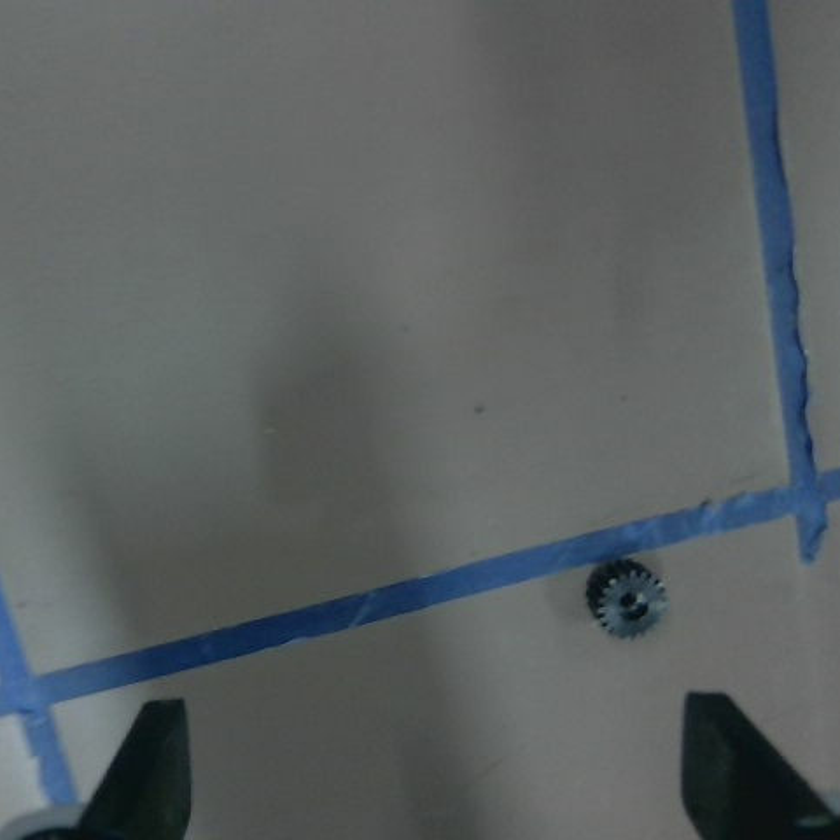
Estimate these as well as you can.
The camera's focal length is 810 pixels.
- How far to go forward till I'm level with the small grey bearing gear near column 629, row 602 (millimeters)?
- approximately 84 mm
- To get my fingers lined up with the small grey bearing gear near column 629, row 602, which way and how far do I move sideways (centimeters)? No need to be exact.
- right: 7 cm
